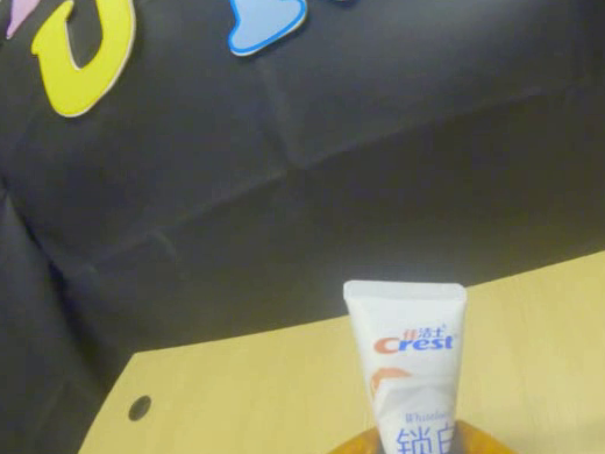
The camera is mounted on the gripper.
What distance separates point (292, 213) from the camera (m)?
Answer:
I'd estimate 0.477m.
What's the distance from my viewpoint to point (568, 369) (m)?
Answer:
Its depth is about 0.204m.
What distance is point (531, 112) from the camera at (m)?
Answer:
I'd say 0.305m.
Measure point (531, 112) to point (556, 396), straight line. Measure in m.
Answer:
About 0.302m.
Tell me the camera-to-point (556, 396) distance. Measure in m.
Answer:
About 0.190m.
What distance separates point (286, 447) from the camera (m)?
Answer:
Point (286, 447) sits about 0.281m away.
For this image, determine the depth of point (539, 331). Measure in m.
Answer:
Roughly 0.256m.
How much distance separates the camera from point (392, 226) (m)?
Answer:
Estimated at 0.426m.
